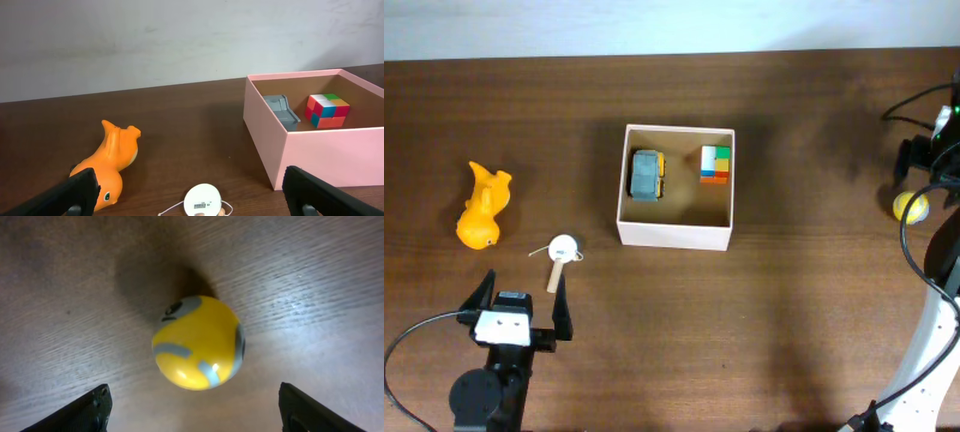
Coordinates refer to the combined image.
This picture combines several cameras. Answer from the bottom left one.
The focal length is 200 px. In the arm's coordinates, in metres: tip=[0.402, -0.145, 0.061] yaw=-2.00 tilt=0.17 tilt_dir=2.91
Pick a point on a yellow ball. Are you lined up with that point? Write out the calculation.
Yellow ball: pixel (197, 341)
Going straight down, the gripper lands at: (189, 378)
Offset right in the picture ≈ 0.004 m
Offset up in the picture ≈ 0.020 m
Picture right, in the arm's axes = (cos(yaw), sin(yaw)) = (cos(-2.00), sin(-2.00)) = (-0.416, -0.909)
Picture up, in the arm's axes = (-sin(yaw), cos(yaw)) = (0.909, -0.416)
Move = offset right * picture right + offset up * picture up = 0.004 * (-0.416, -0.909) + 0.020 * (0.909, -0.416) = (0.017, -0.012) m
New position = tip + move = (0.402, -0.145) + (0.017, -0.012) = (0.419, -0.157) m
Distance to move = sqrt(0.017^2 + (-0.012)^2) = 0.021 m
Lined up (within 0.02 m)? 0.021 >= 0.02, so no
